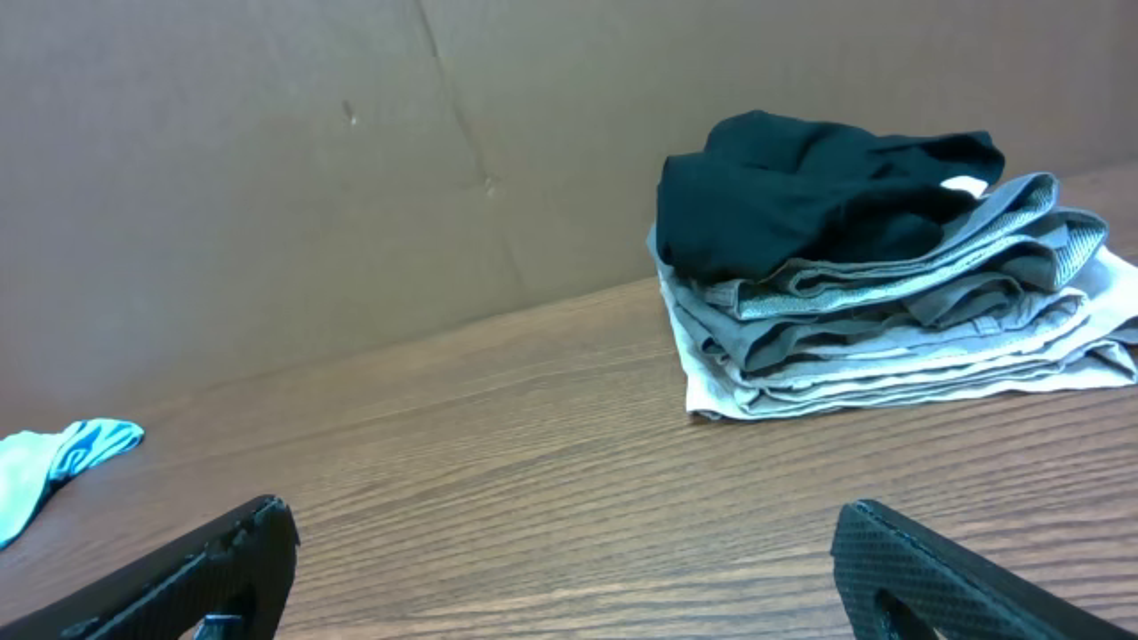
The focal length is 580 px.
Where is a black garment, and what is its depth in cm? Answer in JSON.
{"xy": [808, 189], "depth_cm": 35.3}
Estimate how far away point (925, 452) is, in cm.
31.7
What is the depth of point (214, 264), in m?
0.628
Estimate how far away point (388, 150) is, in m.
0.572
